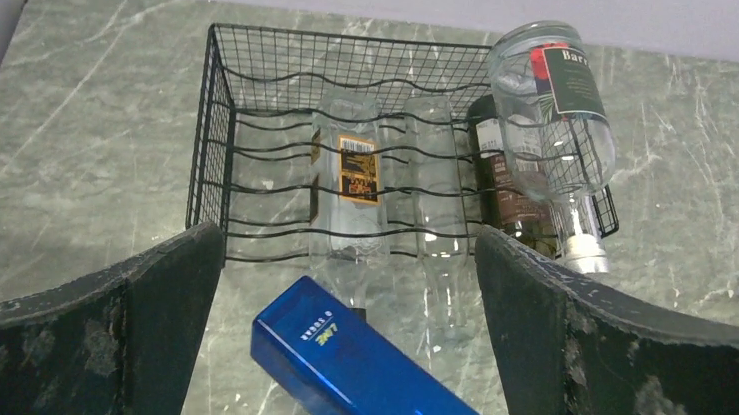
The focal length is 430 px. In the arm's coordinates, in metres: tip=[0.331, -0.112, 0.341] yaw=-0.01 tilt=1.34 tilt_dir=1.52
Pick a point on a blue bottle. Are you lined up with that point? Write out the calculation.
Blue bottle: at (333, 362)
Spot straight below the gripper: (309, 312)
Gap right in the image: about 0.017 m
Gap up in the image: about -0.035 m
Image right, in the arm's axes = (cos(yaw), sin(yaw)) = (cos(-0.01), sin(-0.01)) = (1.000, -0.010)
Image up, in the arm's axes = (-sin(yaw), cos(yaw)) = (0.010, 1.000)
Move = gap right * image right + gap up * image up = 0.017 * (1.000, -0.010) + (-0.035) * (0.010, 1.000) = (0.017, -0.035) m
Goal = tip + move = (0.331, -0.112) + (0.017, -0.035) = (0.348, -0.147) m
Distance to move = sqrt(0.017^2 + (-0.035)^2) = 0.039 m
Lined up (within 0.02 m)? 0.039 >= 0.02, so no
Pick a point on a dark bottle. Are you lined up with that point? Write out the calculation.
Dark bottle: at (515, 215)
Spot straight below the gripper: (309, 312)
Gap right in the image: about 0.210 m
Gap up in the image: about 0.112 m
Image right, in the arm's axes = (cos(yaw), sin(yaw)) = (cos(-0.01), sin(-0.01)) = (1.000, -0.010)
Image up, in the arm's axes = (-sin(yaw), cos(yaw)) = (0.010, 1.000)
Move = gap right * image right + gap up * image up = 0.210 * (1.000, -0.010) + 0.112 * (0.010, 1.000) = (0.211, 0.110) m
Goal = tip + move = (0.331, -0.112) + (0.211, 0.110) = (0.542, -0.002) m
Distance to move = sqrt(0.211^2 + 0.110^2) = 0.238 m
Lined up (within 0.02 m)? 0.238 >= 0.02, so no
